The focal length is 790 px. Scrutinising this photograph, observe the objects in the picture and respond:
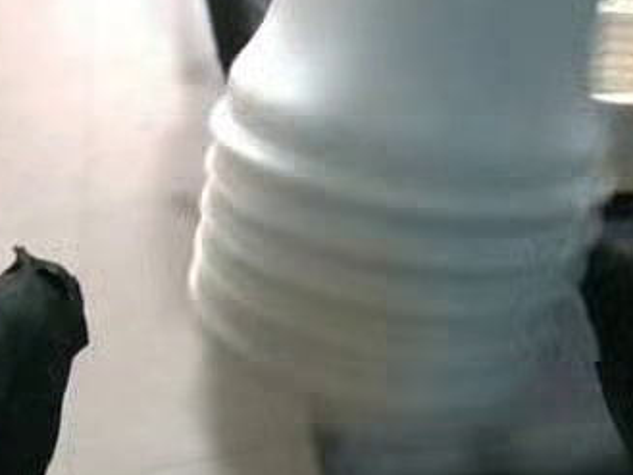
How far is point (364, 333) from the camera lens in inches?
3.63

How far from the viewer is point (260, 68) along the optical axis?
0.295ft

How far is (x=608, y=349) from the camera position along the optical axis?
0.093 m

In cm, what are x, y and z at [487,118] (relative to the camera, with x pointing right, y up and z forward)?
(1.8, 1.3, 8.4)

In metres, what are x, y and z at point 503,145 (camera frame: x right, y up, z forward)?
(0.020, 0.010, 0.085)

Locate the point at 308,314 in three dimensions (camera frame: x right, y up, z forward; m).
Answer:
(-0.001, -0.009, 0.093)

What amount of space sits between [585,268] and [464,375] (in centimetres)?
1.9

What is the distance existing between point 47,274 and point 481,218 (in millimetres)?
52

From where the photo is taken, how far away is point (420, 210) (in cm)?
8.5

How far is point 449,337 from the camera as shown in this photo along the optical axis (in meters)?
0.092

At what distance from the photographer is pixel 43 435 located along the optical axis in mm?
87

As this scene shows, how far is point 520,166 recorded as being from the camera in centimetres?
8.5

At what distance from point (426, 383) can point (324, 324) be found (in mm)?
14

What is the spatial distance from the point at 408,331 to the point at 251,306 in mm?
19

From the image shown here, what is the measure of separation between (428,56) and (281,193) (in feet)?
0.071

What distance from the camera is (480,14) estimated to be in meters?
0.081

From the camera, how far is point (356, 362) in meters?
0.094

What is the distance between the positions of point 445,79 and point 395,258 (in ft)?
0.066
